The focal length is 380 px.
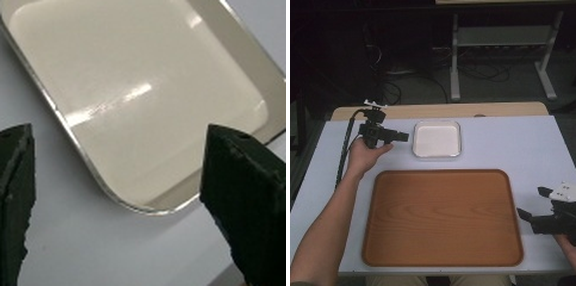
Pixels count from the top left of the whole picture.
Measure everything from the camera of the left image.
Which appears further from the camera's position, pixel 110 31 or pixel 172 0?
pixel 172 0

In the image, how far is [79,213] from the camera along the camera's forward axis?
184 mm

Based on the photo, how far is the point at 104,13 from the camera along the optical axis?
0.245 m

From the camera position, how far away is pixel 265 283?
79 mm

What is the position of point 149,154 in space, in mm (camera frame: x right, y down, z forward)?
(3, 7, 215)

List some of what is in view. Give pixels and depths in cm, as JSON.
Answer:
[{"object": "dish", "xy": [143, 73], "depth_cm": 23.7}]

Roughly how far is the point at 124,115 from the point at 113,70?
1.22 inches

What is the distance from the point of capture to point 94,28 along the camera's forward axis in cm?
23.6

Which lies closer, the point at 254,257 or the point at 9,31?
the point at 254,257

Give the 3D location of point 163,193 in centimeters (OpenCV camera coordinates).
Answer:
(1.0, 2.7, 20.9)

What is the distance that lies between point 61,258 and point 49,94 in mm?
81

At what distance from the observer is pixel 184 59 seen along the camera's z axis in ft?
0.846

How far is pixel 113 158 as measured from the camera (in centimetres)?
20.5

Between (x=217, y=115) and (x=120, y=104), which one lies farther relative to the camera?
(x=217, y=115)

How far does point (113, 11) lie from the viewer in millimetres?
248

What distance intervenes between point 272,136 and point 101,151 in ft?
0.364

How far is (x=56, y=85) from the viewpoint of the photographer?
0.679 feet

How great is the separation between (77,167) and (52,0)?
11.2 cm
